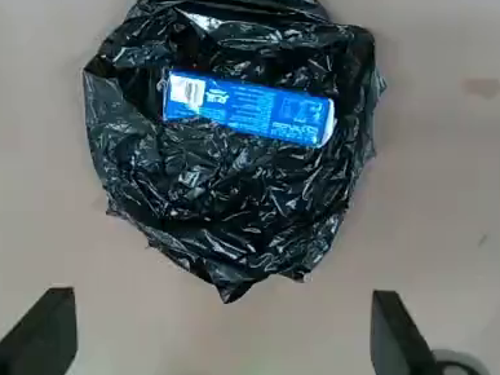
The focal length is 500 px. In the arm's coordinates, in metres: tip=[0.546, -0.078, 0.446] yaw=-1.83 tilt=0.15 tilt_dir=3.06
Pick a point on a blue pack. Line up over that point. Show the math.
Blue pack: at (247, 106)
Going straight down, the gripper lands at: (241, 85)
Offset right in the image ~ 0.006 m
Offset up in the image ~ -0.024 m
Image right, in the arm's axes = (cos(yaw), sin(yaw)) = (cos(-1.83), sin(-1.83)) = (-0.256, -0.967)
Image up, in the arm's axes = (-sin(yaw), cos(yaw)) = (0.967, -0.256)
Move = offset right * image right + offset up * image up = 0.006 * (-0.256, -0.967) + (-0.024) * (0.967, -0.256) = (-0.025, 0.000) m
New position = tip + move = (0.546, -0.078) + (-0.025, 0.000) = (0.521, -0.078) m
Distance to move = sqrt((-0.025)**2 + 0.000**2) = 0.025 m
Lined up before the move (within 0.02 m)? 0.025 >= 0.02, so no
